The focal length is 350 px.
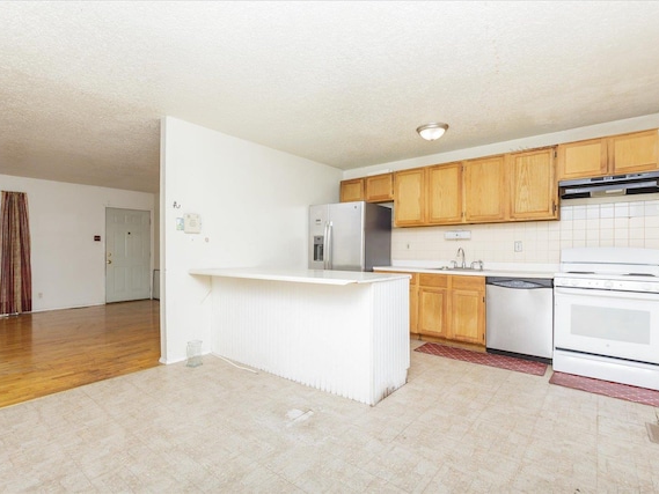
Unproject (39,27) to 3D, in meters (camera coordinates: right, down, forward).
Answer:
(-1.68, -1.28, 1.92)

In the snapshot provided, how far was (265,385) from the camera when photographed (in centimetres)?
283

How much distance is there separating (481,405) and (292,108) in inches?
113

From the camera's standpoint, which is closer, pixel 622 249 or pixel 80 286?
pixel 622 249

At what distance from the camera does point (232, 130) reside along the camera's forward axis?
12.2 ft

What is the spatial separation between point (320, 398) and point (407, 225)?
2.82 m

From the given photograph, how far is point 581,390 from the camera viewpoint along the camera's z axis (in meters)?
2.86

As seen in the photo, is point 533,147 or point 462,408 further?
point 533,147

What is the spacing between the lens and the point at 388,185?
16.1 feet

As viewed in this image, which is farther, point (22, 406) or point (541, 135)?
point (541, 135)

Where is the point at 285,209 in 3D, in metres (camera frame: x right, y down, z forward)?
(-0.61, -0.50, 4.66)

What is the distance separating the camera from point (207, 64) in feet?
7.78

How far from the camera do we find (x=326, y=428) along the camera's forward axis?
217 centimetres

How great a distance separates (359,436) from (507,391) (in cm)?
143

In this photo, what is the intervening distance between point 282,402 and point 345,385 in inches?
19.3

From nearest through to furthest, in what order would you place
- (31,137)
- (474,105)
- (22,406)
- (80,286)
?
1. (22,406)
2. (474,105)
3. (31,137)
4. (80,286)

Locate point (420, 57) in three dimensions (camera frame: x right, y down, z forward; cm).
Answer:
(61, -127, 234)

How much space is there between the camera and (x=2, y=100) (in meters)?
2.86

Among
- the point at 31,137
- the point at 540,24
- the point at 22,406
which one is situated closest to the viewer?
the point at 540,24

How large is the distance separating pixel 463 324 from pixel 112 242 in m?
6.88

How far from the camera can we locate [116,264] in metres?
7.10

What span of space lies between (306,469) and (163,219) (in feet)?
8.42

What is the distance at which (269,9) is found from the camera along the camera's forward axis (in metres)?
1.83
